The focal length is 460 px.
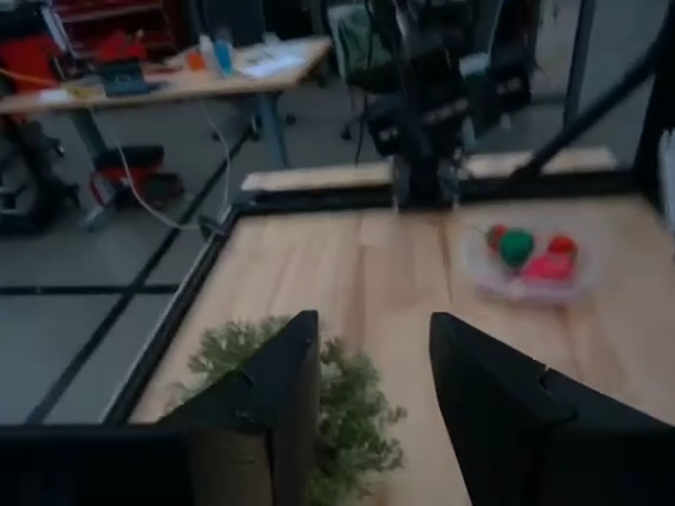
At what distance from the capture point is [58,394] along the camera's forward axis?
1.958 m

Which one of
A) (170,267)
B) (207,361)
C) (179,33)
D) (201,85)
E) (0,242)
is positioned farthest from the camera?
(179,33)

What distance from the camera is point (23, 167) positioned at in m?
3.318

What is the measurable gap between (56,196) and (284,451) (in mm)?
4062

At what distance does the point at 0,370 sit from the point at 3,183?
5.500 ft

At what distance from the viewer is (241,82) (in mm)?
2277

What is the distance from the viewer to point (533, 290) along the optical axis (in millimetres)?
589

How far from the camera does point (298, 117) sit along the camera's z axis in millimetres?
4150

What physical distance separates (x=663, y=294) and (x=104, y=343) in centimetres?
224.2

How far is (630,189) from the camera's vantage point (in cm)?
79.3

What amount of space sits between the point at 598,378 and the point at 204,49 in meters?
2.411

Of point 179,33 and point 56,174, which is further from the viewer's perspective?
point 179,33

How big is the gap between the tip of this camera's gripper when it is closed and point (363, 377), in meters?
0.252

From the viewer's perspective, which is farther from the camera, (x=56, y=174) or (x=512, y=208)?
(x=56, y=174)

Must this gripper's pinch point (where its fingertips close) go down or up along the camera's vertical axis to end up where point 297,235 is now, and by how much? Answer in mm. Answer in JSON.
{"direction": "up", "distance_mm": 52}

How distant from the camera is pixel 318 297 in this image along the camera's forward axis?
683 millimetres

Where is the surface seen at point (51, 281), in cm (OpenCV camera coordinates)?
(-174.0, 17.5, 272.8)

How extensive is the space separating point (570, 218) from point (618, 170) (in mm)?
175

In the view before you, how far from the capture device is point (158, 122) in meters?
4.556

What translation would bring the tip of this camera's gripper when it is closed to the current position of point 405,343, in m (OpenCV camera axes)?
(0.078, 0.096, 0.475)

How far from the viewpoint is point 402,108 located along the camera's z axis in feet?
1.796

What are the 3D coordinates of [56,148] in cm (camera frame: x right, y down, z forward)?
(-221.0, -82.5, 354.2)

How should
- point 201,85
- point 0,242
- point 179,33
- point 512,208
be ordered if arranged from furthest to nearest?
point 179,33 → point 0,242 → point 201,85 → point 512,208

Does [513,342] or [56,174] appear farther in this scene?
[56,174]

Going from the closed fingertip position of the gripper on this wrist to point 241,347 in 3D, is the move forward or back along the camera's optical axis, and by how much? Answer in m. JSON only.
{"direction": "forward", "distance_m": 0.219}

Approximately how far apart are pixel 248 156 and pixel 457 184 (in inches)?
121.35

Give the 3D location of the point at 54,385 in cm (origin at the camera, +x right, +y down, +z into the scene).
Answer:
(-127.1, 59.6, 200.7)
